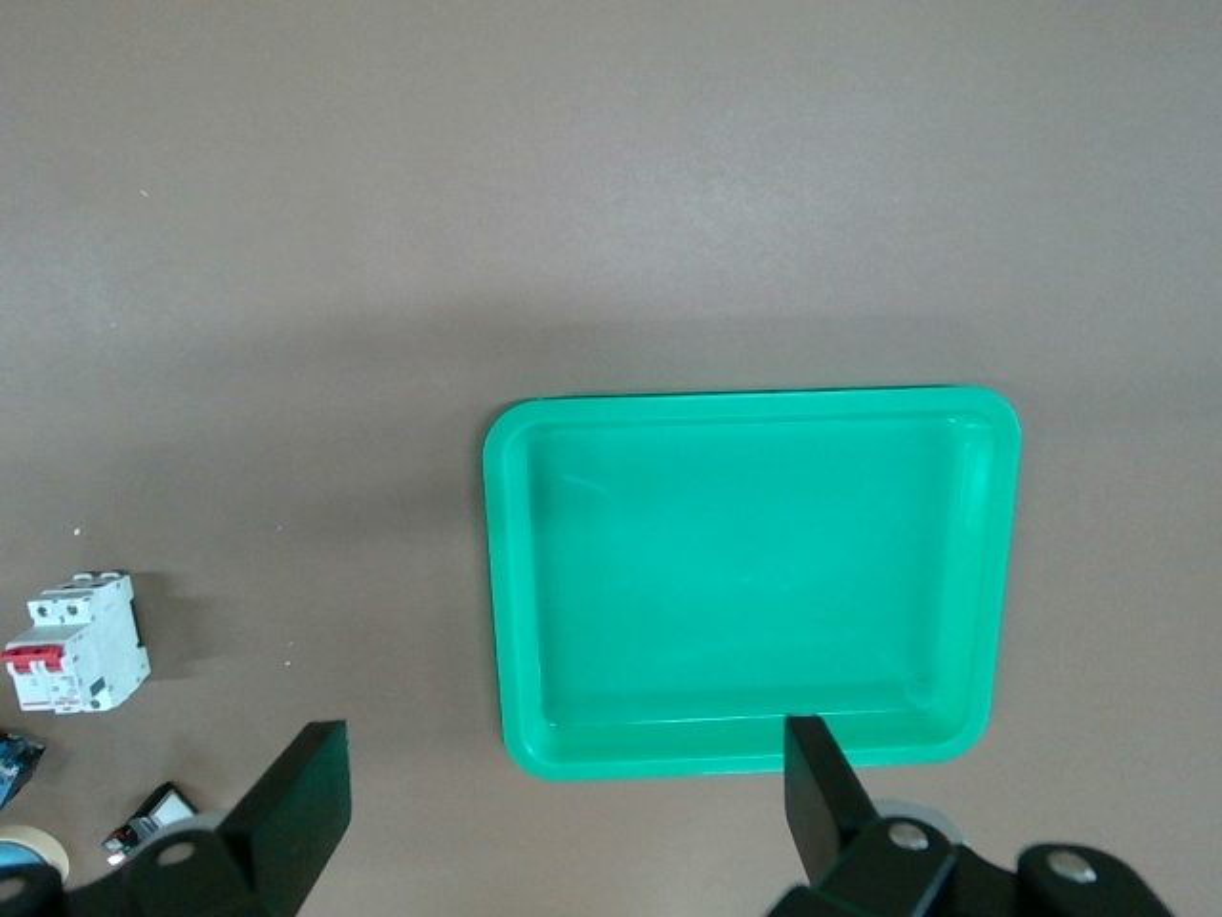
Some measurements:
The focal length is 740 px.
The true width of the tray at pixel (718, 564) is 333 mm.
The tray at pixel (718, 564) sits 496 mm from the camera.
